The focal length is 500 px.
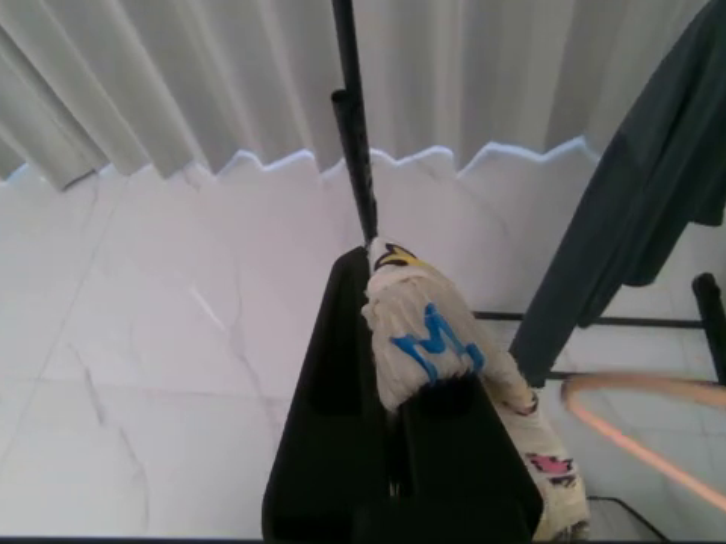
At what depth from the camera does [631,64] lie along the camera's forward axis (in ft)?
3.827

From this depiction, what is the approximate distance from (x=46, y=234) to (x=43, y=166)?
0.231m

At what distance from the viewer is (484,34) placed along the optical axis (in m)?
1.142

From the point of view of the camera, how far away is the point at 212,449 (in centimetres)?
111.3

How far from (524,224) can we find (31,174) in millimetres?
1630

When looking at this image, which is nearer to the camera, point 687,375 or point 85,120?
point 687,375

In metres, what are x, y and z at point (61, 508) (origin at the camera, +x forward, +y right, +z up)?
(1.065, -0.695, -0.546)

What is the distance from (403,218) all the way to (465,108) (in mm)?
334

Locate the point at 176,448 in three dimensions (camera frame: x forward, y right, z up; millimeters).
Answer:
(1120, -441, -417)

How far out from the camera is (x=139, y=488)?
1.074 meters

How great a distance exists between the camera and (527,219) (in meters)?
1.353

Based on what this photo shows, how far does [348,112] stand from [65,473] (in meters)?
1.092

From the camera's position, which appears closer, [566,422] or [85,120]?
[566,422]

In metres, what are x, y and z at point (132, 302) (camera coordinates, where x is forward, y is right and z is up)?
(1.341, -0.654, -0.089)

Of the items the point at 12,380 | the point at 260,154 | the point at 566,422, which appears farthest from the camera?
the point at 260,154

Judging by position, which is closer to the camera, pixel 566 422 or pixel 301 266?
pixel 566 422

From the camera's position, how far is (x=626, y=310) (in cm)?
119.6

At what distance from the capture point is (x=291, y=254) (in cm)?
137.8

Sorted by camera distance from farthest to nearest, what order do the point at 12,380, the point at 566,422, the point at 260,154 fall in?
the point at 260,154
the point at 12,380
the point at 566,422

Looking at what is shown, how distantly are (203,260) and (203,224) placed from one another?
0.130m

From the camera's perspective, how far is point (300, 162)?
5.032ft

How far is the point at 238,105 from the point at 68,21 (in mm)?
454

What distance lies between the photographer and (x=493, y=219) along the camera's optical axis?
1367 mm
